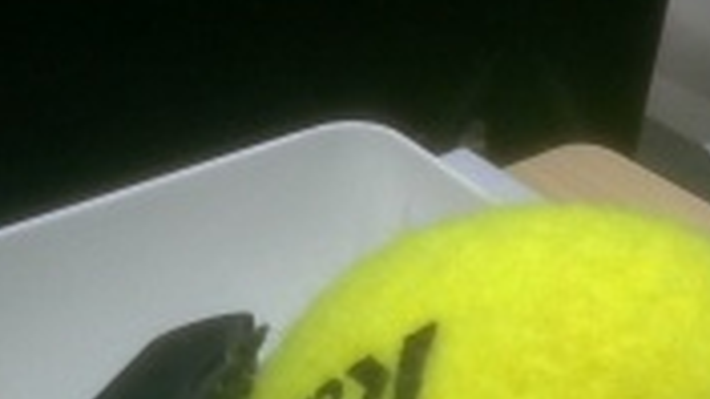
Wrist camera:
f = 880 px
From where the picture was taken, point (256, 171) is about 306 millimeters away.
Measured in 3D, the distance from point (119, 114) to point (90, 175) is 98 millimeters.
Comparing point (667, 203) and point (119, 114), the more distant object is point (119, 114).
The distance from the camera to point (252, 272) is 320 millimeters.
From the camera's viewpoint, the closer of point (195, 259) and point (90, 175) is point (195, 259).
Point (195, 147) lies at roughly 1360 millimeters from the camera.
